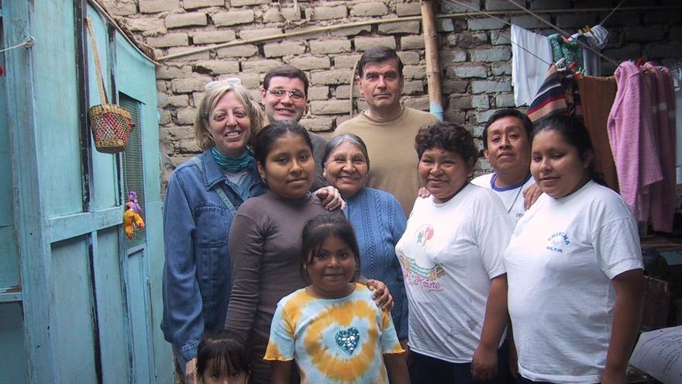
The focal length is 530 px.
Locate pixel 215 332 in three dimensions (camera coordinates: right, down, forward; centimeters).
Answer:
(-46, 51, 193)

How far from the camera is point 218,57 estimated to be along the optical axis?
13.2 ft

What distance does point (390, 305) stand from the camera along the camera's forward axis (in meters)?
1.91

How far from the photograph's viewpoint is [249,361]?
1.93m

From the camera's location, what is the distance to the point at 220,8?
4.01 meters

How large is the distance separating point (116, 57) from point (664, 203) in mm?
3218

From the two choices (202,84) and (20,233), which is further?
(202,84)

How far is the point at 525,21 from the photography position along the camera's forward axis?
3.89 m

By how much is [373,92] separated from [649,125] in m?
1.37

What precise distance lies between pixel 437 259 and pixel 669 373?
145cm

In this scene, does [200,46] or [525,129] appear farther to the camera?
[200,46]

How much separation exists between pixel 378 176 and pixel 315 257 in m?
1.17

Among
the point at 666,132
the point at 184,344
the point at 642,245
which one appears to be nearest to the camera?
the point at 184,344

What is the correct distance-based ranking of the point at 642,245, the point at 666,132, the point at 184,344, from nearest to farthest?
the point at 184,344 < the point at 666,132 < the point at 642,245

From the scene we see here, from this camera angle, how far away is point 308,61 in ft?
13.1

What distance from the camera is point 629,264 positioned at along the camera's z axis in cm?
159

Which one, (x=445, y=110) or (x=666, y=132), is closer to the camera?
(x=666, y=132)

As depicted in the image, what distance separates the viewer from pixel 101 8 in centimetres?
306

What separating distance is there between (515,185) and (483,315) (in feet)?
1.90

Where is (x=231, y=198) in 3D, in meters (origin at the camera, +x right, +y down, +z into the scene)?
(-0.43, 0.03, 2.10)

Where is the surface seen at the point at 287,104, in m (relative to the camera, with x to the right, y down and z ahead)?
(-0.28, -0.45, 2.75)

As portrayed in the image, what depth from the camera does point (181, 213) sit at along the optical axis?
6.58 feet

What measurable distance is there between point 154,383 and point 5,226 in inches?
88.6
